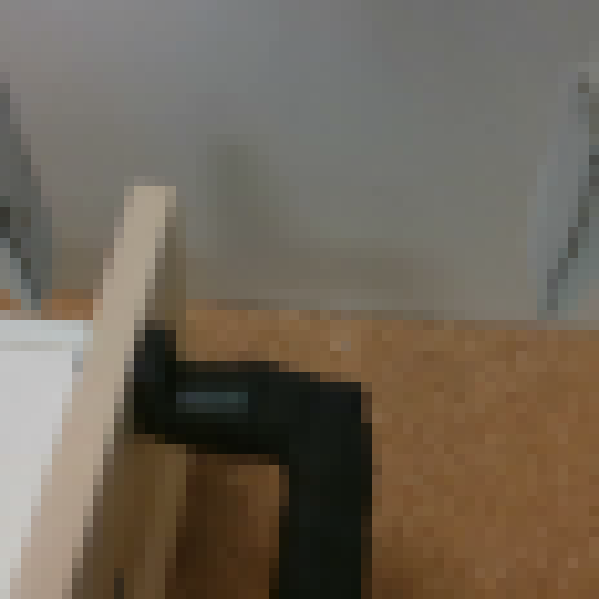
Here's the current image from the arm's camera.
How far does the handle at x=294, y=459 lie from the point of view of this shot? Roughly is fine. Roughly 34 cm.
Determine the additional camera distance of the point at x=531, y=356 over the point at x=325, y=56. Roughly is fine. Roughly 10 cm.
Guess how far the point at x=366, y=284 is from the lens. Roughly is fine. Roughly 56 cm.
Can you tell how far the point at x=314, y=160 is from the camera? Roughly is fine. Roughly 50 cm.
The point at x=438, y=129 — depth? Roughly is fine. Roughly 47 cm.
